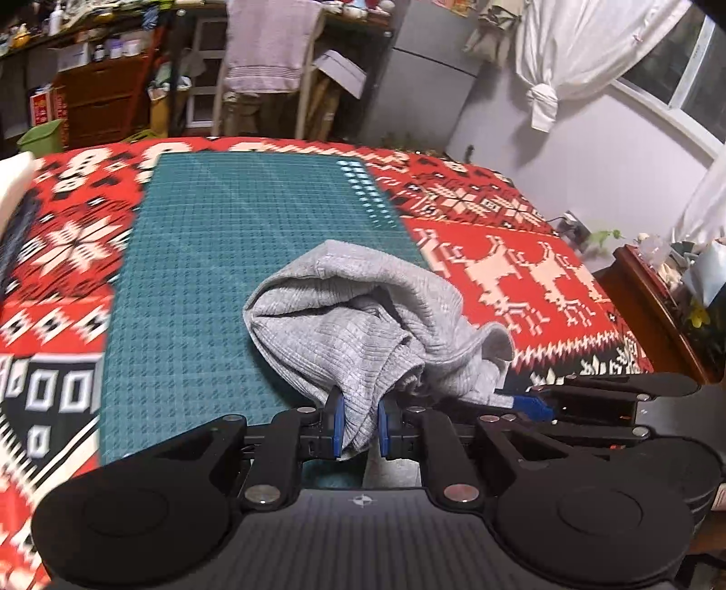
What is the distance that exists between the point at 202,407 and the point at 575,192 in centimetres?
146.5

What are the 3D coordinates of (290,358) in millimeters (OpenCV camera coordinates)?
(-36, 21, 166)

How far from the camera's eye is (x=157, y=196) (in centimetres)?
30.3

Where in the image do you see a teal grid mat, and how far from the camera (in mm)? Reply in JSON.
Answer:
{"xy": [235, 254], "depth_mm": 279}

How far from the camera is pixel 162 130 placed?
121.5cm

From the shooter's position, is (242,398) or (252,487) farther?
(242,398)

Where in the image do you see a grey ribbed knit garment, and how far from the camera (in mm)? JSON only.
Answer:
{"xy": [359, 318], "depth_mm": 156}

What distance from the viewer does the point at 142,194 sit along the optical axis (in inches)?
11.87

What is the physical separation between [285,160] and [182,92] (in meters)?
1.301

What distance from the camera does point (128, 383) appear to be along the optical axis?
181 millimetres

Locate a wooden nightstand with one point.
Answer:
(657, 295)

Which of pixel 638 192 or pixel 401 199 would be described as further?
pixel 638 192

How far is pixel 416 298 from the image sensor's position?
154 millimetres

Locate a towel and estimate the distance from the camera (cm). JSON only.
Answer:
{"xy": [265, 46], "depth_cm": 80.2}

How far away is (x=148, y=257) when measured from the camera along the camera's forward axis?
9.82 inches

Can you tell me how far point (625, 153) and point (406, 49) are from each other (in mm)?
1047

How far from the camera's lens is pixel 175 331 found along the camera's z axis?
0.709 feet

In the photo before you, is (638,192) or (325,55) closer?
(638,192)

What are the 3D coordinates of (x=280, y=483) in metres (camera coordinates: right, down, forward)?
(-0.017, 0.034, 0.062)

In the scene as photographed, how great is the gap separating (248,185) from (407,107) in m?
1.452

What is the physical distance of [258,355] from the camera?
22.4 cm
